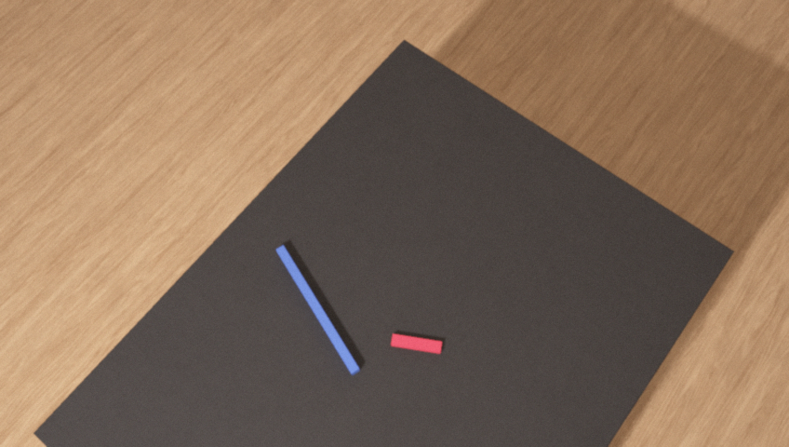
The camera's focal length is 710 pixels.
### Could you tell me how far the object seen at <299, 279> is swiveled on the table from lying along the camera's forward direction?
30 degrees

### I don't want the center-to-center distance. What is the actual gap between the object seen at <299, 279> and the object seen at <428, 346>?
5.0 centimeters

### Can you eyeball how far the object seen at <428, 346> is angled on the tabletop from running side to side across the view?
9 degrees

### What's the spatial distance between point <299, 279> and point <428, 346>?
18.8 centimeters

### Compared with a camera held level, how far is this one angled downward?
68 degrees

